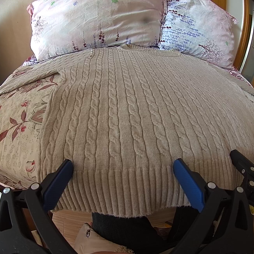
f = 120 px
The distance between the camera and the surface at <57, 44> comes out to 30.7 cm.
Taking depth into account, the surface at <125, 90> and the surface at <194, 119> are 11.1 cm apart.
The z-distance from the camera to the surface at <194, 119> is 14.4 cm.
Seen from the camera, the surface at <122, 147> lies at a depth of 12.1 cm.
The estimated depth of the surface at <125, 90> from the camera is 18.2 cm.
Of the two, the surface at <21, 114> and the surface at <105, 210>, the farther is the surface at <21, 114>.
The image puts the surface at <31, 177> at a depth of 10.0 cm.
